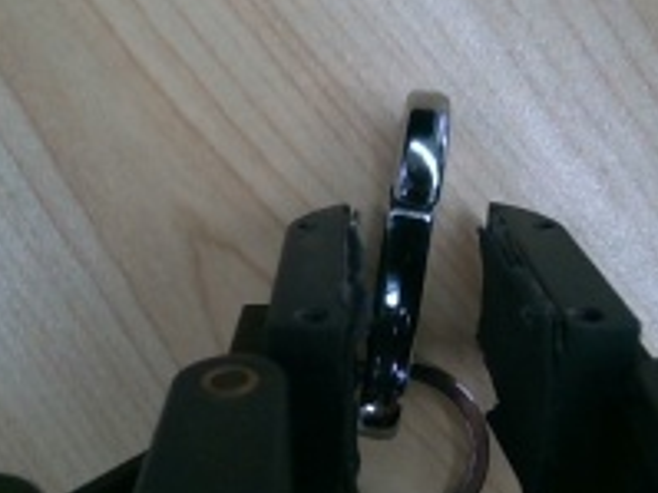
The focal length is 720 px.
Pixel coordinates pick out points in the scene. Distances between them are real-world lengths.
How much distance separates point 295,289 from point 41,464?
62mm

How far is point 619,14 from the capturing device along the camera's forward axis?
111 millimetres

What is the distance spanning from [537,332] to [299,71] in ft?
0.191

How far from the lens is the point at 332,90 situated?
112mm

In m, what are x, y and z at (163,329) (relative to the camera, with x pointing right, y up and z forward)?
(-0.025, -0.013, 0.113)

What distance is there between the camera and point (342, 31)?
0.112m

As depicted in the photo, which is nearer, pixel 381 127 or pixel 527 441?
pixel 527 441

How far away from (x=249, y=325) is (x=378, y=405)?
0.065 ft

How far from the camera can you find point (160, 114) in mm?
112

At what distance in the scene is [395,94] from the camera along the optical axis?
11.2 cm

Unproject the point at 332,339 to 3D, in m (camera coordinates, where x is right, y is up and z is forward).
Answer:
(0.000, -0.009, 0.071)

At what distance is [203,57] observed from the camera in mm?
112

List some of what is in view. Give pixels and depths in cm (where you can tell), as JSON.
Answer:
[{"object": "metal clip", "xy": [405, 276], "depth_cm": 8.9}, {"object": "key ring", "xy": [428, 488]}]

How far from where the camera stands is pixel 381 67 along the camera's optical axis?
11.2 centimetres

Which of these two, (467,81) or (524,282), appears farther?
(467,81)

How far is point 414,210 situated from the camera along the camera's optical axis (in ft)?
0.289

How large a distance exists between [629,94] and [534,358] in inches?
2.24
